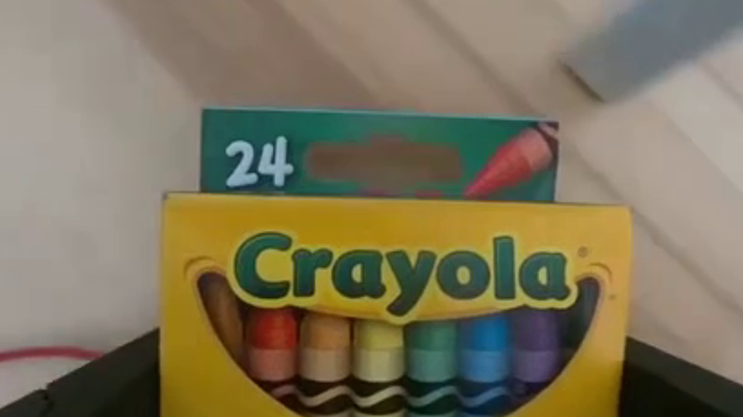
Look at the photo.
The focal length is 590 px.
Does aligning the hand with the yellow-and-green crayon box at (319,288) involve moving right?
No.
